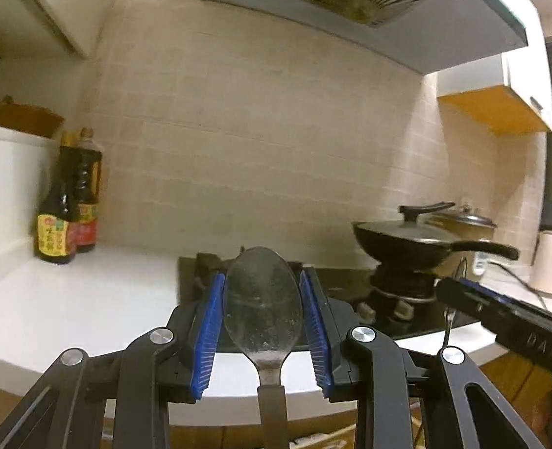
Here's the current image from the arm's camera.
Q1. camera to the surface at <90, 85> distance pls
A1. That's 25.7 inches.

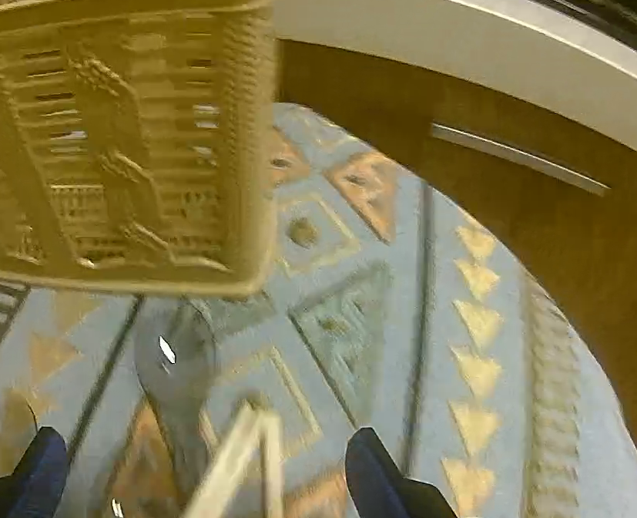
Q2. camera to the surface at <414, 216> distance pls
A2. That's 10.4 inches.

